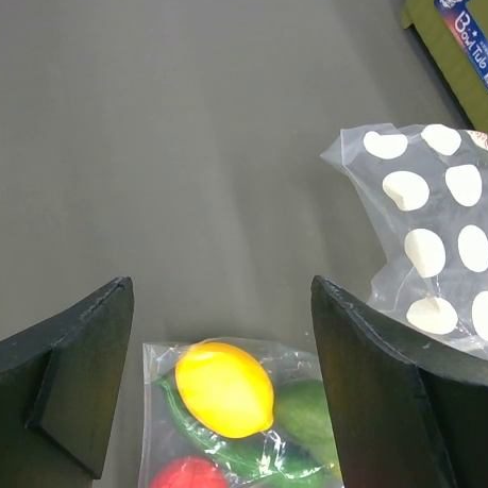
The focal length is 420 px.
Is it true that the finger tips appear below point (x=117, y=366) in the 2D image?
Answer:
No.
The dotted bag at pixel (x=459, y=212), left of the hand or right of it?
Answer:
That's right.
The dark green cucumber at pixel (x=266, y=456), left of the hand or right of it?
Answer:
That's right.
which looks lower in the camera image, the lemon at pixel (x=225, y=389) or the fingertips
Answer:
In the camera image, the lemon at pixel (x=225, y=389) appears lower than the fingertips.
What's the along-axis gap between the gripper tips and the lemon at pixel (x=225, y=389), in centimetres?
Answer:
That'd be 3.3 centimetres.
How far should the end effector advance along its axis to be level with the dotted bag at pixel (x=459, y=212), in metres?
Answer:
About 0.098 metres.
